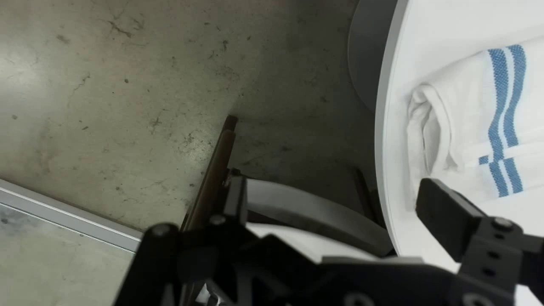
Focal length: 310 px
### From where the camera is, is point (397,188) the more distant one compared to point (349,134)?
No

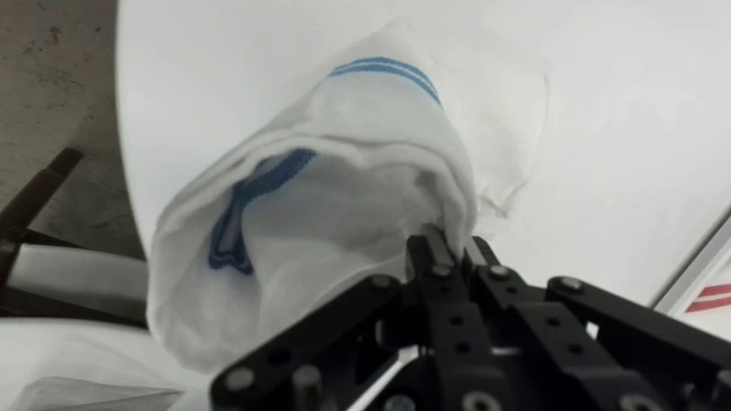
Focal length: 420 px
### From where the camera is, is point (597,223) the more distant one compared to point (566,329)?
Yes

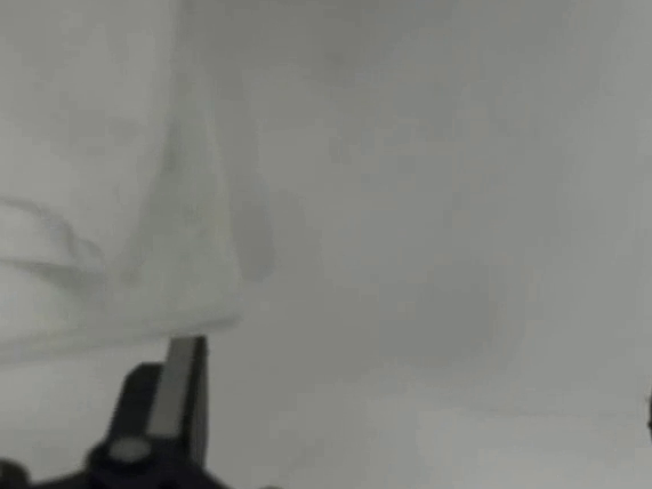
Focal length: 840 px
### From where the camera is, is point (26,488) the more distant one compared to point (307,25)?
No

